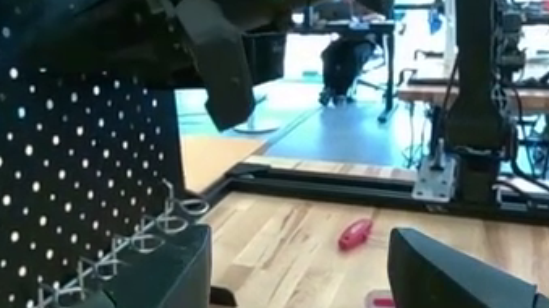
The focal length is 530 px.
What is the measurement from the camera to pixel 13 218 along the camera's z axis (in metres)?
0.33

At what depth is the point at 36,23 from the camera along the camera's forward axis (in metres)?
0.34

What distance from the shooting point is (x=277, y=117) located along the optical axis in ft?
14.95

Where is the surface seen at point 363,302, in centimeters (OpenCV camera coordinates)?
(9.1, 15.2, 54.0)

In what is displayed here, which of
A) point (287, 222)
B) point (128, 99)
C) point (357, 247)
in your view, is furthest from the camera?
point (287, 222)

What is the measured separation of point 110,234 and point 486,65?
18.33 inches

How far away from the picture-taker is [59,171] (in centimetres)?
36.8

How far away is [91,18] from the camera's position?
0.28 metres

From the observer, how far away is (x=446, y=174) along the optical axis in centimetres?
81.0

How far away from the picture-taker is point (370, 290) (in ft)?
1.80

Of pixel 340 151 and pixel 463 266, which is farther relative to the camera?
pixel 340 151

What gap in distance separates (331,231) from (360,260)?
0.08 meters

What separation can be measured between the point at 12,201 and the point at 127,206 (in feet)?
0.40

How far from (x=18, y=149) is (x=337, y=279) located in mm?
374

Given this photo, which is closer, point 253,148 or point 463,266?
point 463,266

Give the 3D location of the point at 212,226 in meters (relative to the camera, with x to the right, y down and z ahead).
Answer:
(-0.086, 0.100, 0.726)

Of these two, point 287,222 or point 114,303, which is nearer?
point 114,303

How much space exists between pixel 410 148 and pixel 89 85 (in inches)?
134.37

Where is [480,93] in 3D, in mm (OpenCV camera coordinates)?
(250, -74, 649)

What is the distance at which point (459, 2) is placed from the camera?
0.59 metres

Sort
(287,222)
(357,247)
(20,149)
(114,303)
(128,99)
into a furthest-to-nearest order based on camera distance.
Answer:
(287,222), (357,247), (128,99), (20,149), (114,303)

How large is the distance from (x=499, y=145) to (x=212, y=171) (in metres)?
0.49

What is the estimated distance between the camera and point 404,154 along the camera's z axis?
11.612ft
